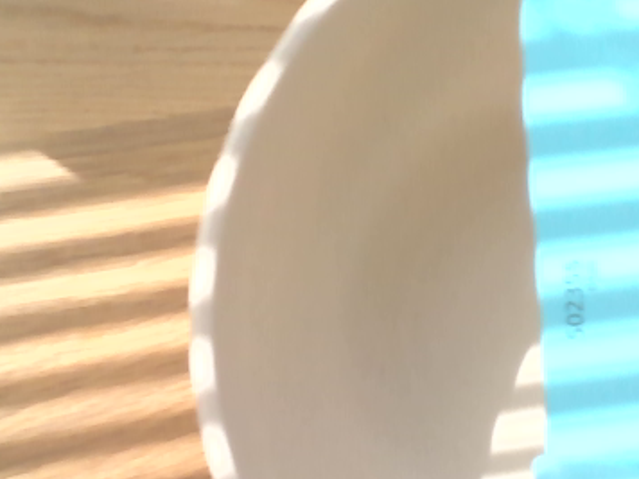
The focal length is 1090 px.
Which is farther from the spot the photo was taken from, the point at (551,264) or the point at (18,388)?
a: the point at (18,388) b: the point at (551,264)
a
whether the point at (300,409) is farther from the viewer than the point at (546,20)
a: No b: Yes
b
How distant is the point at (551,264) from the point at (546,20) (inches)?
2 in
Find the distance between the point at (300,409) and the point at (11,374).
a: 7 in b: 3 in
b
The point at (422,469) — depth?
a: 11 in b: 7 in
a
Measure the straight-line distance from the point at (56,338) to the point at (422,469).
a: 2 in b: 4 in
b
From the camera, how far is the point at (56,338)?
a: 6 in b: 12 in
b
